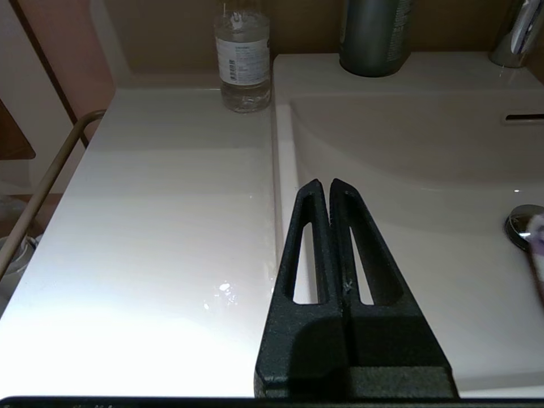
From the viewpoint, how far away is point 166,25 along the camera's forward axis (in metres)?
0.477

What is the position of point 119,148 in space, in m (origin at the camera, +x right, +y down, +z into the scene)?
(-0.181, -0.066, 0.448)

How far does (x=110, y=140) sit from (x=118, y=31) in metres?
0.145

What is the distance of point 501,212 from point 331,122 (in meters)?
0.238

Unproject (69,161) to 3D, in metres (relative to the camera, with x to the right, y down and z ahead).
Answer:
(-0.263, -0.055, 0.493)

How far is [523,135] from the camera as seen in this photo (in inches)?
17.31

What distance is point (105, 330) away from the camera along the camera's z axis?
29.0 centimetres

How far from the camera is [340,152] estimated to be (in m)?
0.453

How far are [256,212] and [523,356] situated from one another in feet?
0.923

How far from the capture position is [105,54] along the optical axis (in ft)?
1.656

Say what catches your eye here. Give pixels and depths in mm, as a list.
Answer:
- chrome drain plug (519, 224): 408 mm
- counter (168, 198): 389 mm
- metal rail (3, 250): 368 mm

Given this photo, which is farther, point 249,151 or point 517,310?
point 249,151

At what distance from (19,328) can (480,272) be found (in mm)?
432

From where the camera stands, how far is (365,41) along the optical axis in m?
0.415

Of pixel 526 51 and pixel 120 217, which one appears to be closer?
pixel 120 217

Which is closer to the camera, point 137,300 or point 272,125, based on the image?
point 137,300

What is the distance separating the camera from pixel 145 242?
34.9 cm

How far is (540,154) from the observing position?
44.8cm
